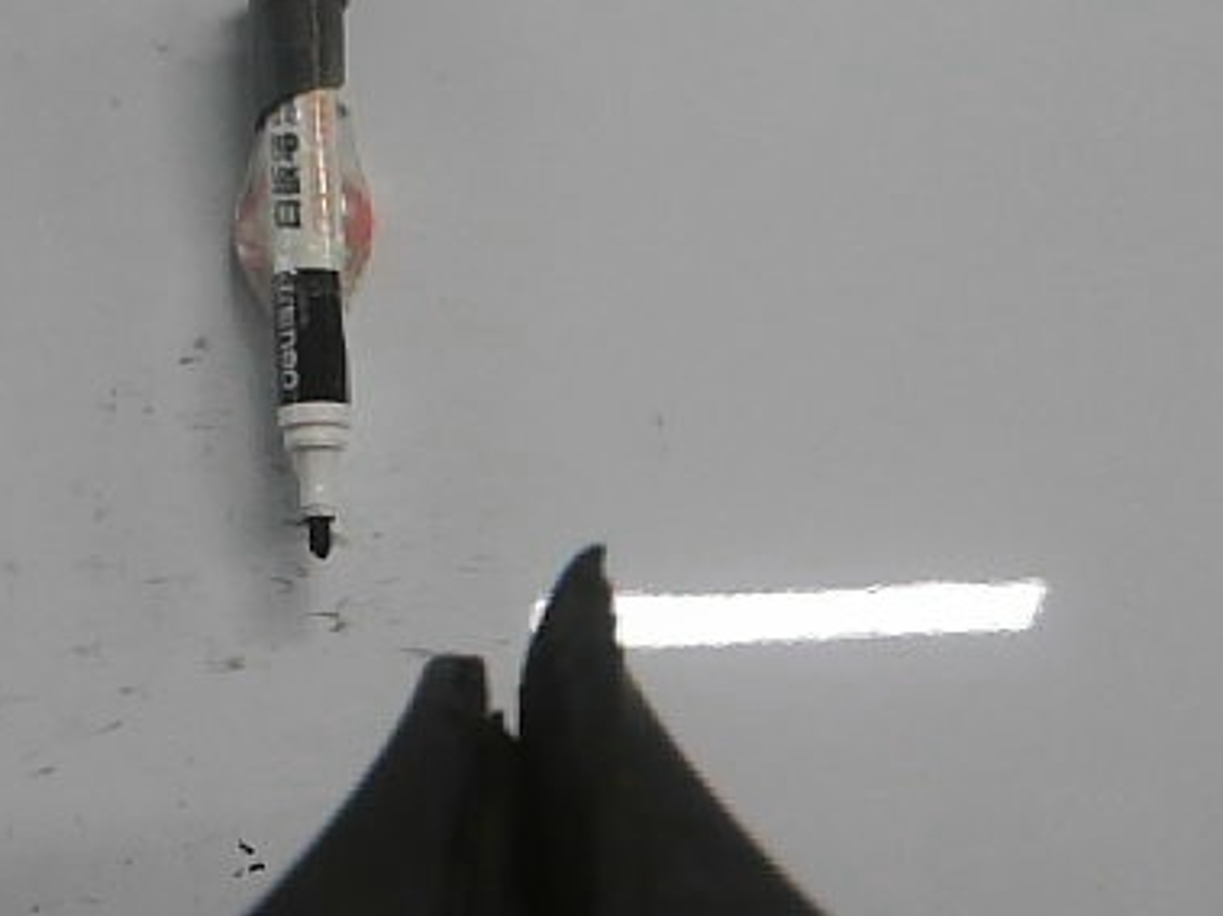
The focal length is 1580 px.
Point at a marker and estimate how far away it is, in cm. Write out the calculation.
Pixel: (304, 217)
Edge pixels: (237, 230), (369, 230)
Apparent span = 369 − 237 = 132 px
Actual span ≈ 2.8 cm
Depth = focal length × actual span / apparent span = 1580 × 2.8 / 132 = 33.5 cm
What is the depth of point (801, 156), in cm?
36.1
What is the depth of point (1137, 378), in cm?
35.5
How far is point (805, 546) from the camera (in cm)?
34.3
